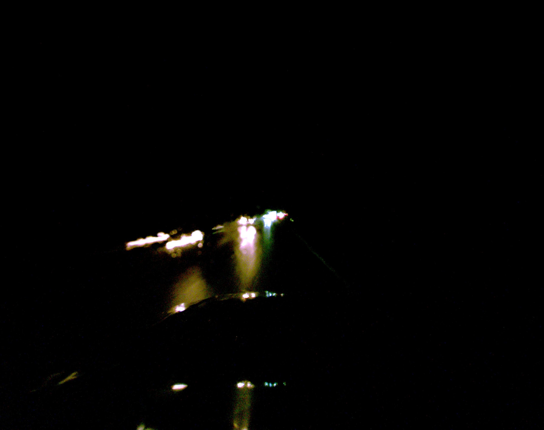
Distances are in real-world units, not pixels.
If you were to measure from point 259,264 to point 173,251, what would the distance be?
3.65 metres

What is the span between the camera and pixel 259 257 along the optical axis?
7410 mm

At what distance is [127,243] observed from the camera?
37.5 ft

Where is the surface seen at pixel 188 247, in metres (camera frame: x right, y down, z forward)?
(-3.43, 1.30, 7.96)

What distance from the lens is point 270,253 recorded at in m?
8.06

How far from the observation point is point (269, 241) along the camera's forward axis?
37.6 feet

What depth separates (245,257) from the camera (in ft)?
23.9

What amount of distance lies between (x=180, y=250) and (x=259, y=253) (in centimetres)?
305

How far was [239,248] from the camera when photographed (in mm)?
9116

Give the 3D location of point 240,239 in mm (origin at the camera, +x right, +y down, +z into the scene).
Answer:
(-2155, 1560, 12553)

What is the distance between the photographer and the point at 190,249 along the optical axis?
791 cm

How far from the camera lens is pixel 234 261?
6.76m

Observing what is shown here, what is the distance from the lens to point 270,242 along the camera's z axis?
11.3 metres

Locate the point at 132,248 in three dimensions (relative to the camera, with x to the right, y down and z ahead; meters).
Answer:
(-6.93, 1.64, 9.87)
